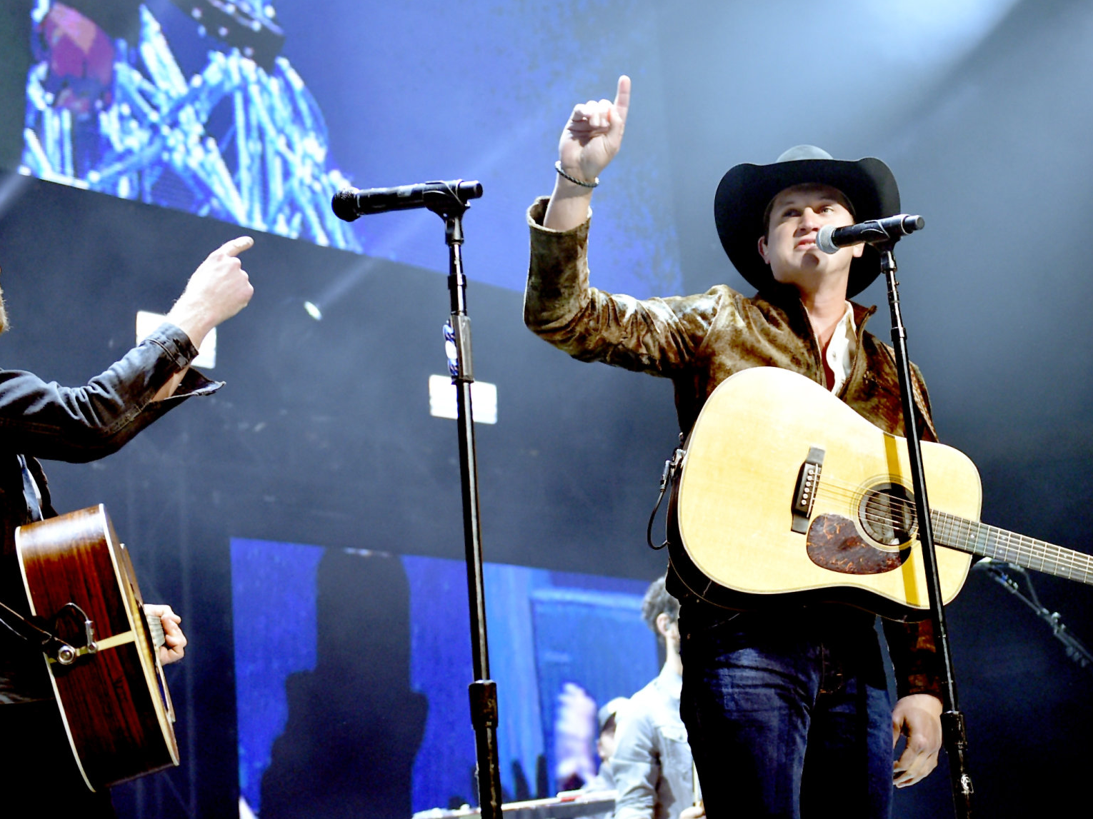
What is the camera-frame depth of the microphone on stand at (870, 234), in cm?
232.6
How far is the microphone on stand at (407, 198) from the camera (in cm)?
211.9
